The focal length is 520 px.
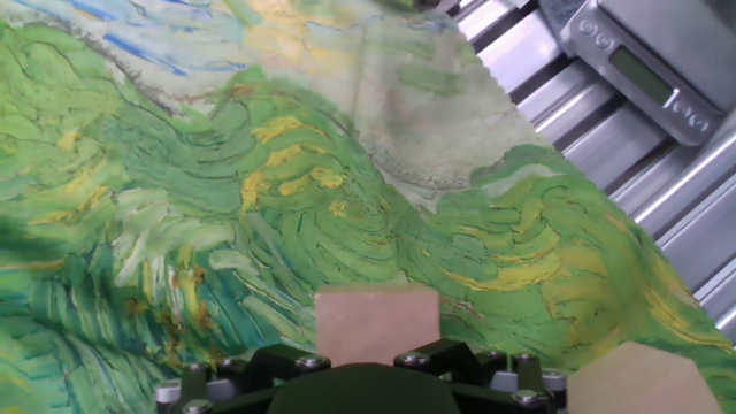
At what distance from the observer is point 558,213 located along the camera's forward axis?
0.305 metres

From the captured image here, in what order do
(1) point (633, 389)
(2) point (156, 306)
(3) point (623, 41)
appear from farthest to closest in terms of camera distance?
(3) point (623, 41)
(2) point (156, 306)
(1) point (633, 389)

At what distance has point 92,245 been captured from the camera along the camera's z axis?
287mm

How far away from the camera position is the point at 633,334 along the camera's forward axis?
30.3 cm

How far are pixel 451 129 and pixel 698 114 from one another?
0.144 meters

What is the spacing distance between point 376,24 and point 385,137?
6.6cm

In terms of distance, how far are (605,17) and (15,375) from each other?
383 mm

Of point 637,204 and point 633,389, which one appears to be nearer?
point 633,389

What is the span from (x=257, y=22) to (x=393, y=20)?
81mm

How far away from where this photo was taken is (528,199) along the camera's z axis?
1.006 feet

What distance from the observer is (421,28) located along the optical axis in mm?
296

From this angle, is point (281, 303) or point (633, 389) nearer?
point (633, 389)

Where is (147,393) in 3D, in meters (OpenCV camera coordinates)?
(-0.120, 0.104, 0.281)

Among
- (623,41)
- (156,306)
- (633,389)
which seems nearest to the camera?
(633,389)

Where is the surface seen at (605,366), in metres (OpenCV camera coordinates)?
(0.129, 0.090, 0.286)

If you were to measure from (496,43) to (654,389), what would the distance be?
0.676ft

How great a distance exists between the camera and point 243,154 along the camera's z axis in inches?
11.78

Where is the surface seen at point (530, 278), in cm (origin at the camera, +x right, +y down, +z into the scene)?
(9.2, 4.4, 29.8)

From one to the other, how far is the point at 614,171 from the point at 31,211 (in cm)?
33.5

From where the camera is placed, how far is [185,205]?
0.293m

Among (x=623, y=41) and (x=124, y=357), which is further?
(x=623, y=41)

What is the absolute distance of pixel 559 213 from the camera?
0.305 metres

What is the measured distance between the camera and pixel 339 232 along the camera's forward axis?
29.8 centimetres
